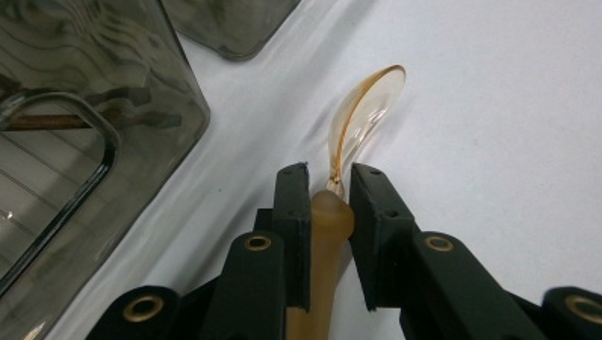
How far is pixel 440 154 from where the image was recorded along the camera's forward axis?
0.410 feet

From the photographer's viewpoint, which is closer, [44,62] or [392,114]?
[44,62]

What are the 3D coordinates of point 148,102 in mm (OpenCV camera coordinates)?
(-41, -18, 89)

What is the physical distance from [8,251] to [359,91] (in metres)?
0.13

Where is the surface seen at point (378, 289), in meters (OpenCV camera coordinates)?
(0.018, 0.027, 0.075)

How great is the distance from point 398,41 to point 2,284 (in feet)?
0.51

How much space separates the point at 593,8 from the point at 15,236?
25.7cm

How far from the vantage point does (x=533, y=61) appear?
141 mm

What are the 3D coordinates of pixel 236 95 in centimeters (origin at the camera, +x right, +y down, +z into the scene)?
(-2.6, -3.0, 13.3)

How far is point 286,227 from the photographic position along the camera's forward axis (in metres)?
0.07

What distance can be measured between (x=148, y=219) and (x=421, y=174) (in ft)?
0.33

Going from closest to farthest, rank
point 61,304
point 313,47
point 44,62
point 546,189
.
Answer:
point 44,62, point 61,304, point 546,189, point 313,47

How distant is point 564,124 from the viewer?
5.13 inches

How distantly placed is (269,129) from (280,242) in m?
0.07

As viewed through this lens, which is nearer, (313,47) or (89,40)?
(89,40)

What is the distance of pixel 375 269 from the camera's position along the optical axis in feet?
0.24

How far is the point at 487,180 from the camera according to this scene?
121 millimetres

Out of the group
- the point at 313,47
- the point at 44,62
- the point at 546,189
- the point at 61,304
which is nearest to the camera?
the point at 44,62

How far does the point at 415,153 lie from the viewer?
125 mm

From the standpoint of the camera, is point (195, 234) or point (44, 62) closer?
point (44, 62)

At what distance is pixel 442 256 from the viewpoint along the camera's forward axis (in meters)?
0.06

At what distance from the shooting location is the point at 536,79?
13.8cm
